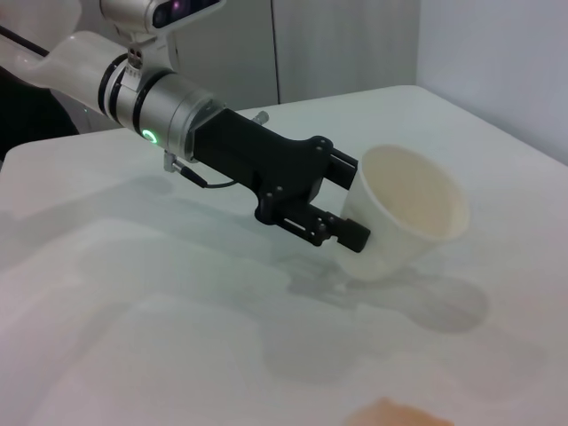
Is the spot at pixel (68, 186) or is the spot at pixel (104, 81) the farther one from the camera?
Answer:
the spot at pixel (68, 186)
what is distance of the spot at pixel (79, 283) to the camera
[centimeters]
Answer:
44.3 centimeters
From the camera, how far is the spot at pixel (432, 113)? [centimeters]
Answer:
74.3 centimeters
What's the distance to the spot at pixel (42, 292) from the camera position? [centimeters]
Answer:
43.5 centimeters
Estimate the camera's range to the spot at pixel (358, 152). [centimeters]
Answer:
64.1 centimeters
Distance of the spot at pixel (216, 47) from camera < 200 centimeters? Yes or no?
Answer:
yes
